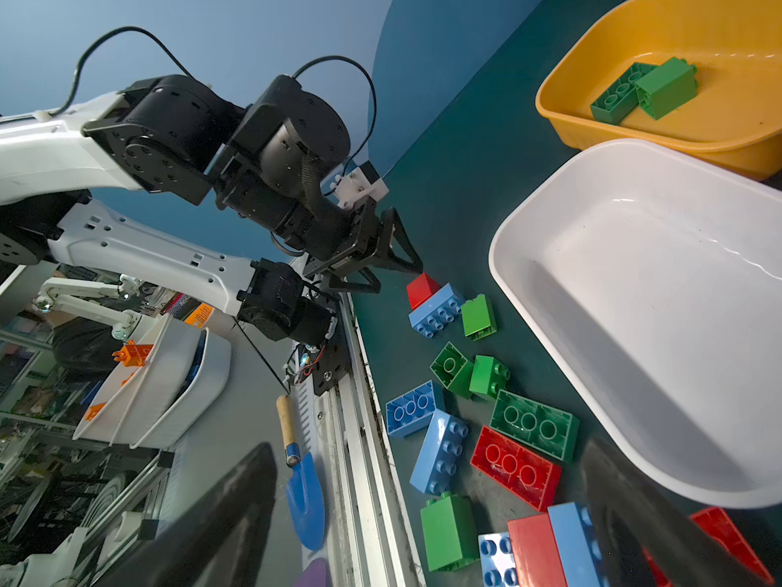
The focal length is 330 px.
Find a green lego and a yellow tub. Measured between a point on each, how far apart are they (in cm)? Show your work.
Green lego: pixel (450, 534), depth ≈ 25.1 cm
Yellow tub: pixel (776, 54), depth ≈ 29.6 cm
Gap across the image ≈ 47.7 cm
Depth gap = 29.6 - 25.1 = 4.5 cm
Distance = sqrt(gap across the image^2 + depth gap^2) = sqrt(47.7^2 + 4.5^2) = 47.9 cm
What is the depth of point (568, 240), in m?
0.340
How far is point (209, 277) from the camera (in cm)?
41.3
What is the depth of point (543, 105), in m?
0.379
